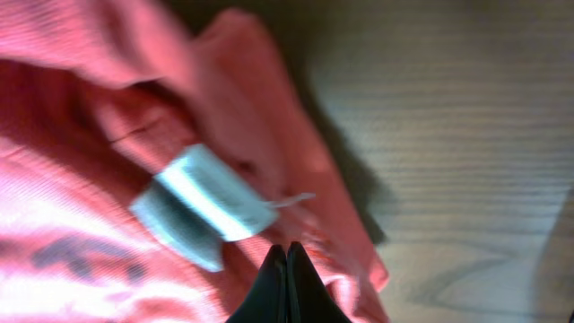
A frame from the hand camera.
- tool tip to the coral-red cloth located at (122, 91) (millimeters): 94
